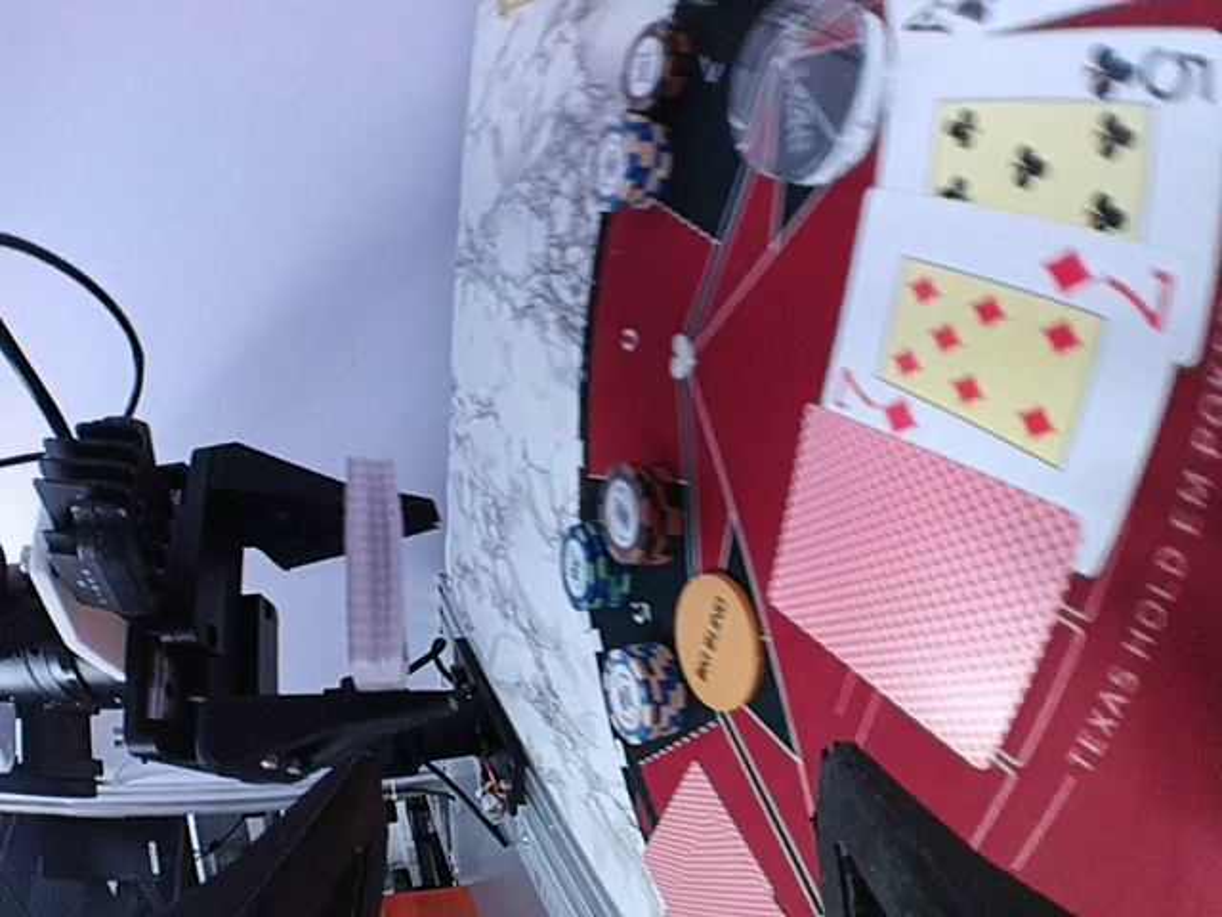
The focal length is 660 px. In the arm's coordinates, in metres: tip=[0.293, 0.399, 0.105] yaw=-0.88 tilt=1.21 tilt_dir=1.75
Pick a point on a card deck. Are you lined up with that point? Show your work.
Card deck: at (1007, 342)
Where the gripper would land if lowered vertically: (959, 677)
Gap right in the image ≈ 0.013 m
Gap up in the image ≈ 0.074 m
Image right, in the arm's axes = (cos(yaw), sin(yaw)) = (cos(-0.88), sin(-0.88)) = (0.637, -0.771)
Image up, in the arm's axes = (-sin(yaw), cos(yaw)) = (0.771, 0.637)
Move = gap right * image right + gap up * image up = 0.013 * (0.637, -0.771) + 0.074 * (0.771, 0.637) = (0.065, 0.037) m
New position = tip + move = (0.293, 0.399) + (0.065, 0.037) = (0.358, 0.436) m
Length of the move = sqrt(0.065^2 + 0.037^2) = 0.075 m
Lined up (within 0.02 m)? 0.075 >= 0.02, so no
